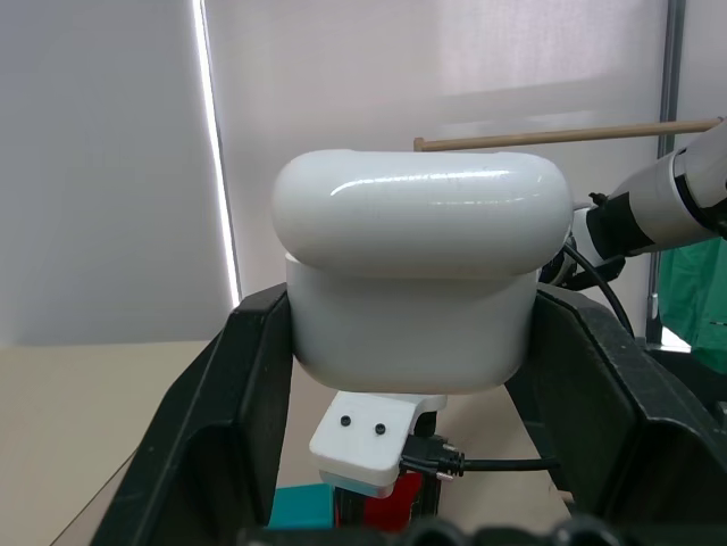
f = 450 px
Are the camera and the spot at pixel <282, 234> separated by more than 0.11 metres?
no

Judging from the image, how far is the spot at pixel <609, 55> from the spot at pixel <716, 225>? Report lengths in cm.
80.6

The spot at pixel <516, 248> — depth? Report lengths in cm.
7.2

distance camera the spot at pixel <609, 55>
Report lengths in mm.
911

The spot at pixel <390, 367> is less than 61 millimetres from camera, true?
no

